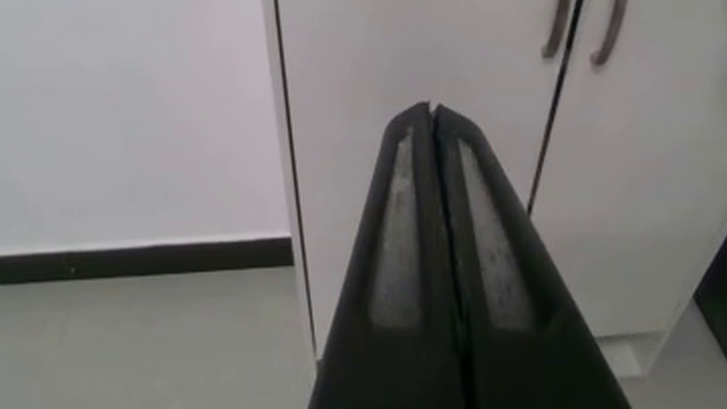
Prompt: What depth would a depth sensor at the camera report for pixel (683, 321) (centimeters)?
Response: 110.2 centimeters

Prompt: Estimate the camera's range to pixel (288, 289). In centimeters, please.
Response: 113.5 centimeters

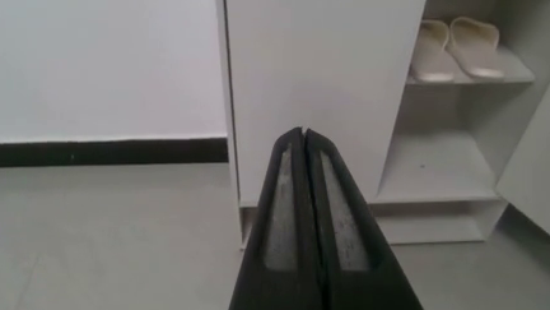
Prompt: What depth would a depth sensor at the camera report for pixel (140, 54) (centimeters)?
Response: 82.6 centimeters

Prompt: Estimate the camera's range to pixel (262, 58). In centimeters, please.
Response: 53.9 centimeters

